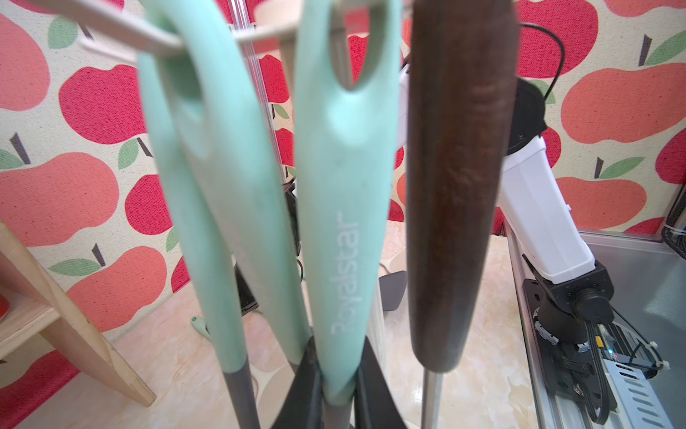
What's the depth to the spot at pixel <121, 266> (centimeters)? 50.6 cm
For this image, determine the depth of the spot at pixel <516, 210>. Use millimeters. 239 mm
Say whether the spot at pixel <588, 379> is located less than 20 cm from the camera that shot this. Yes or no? no
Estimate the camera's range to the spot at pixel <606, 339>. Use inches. 14.4 in
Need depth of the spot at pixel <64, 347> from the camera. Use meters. 0.373 m
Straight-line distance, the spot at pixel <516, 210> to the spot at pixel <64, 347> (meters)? 0.650 m
